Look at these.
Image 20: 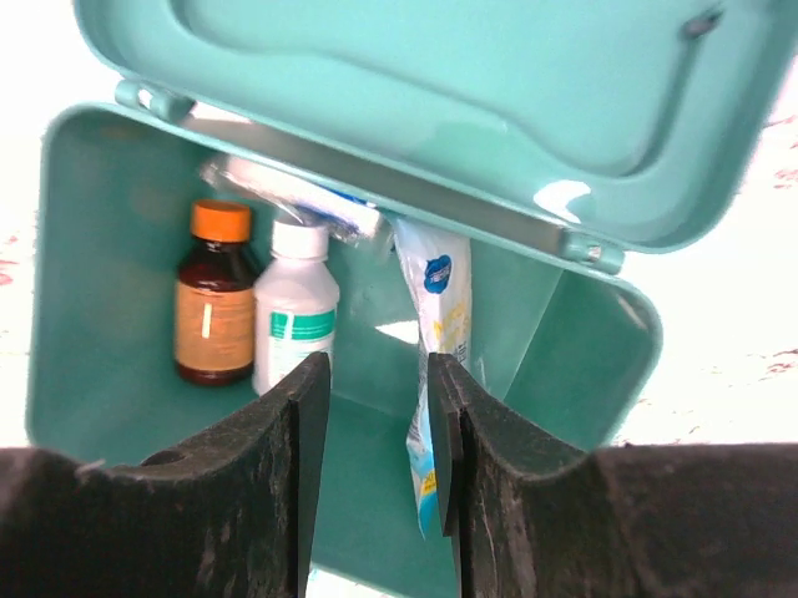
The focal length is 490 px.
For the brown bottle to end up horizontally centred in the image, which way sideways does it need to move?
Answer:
right
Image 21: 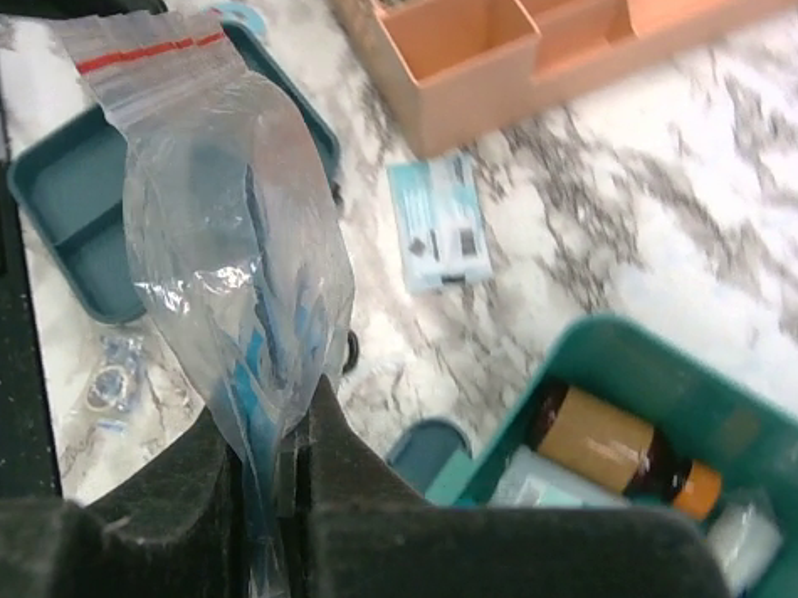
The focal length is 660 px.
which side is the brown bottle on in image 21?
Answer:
right
